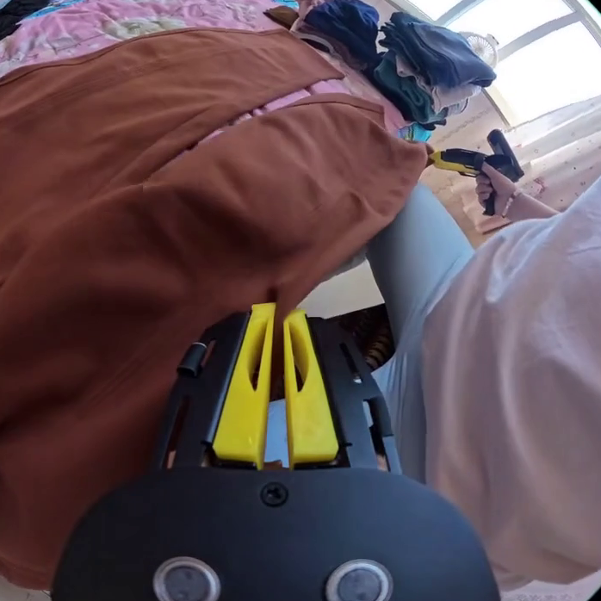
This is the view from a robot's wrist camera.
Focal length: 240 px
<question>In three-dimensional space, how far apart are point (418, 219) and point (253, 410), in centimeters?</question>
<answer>I'd say 43.6 centimeters.</answer>
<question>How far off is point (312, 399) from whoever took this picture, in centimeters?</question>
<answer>Approximately 7.6 centimeters.</answer>
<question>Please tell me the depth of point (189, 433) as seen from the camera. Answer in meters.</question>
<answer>I'd say 0.060 meters.</answer>
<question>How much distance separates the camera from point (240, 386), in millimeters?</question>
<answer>Point (240, 386) sits about 78 millimeters away.</answer>
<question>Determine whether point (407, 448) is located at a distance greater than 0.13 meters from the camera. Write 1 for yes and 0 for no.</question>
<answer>1</answer>
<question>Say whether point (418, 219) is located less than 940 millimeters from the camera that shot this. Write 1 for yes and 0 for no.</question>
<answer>1</answer>
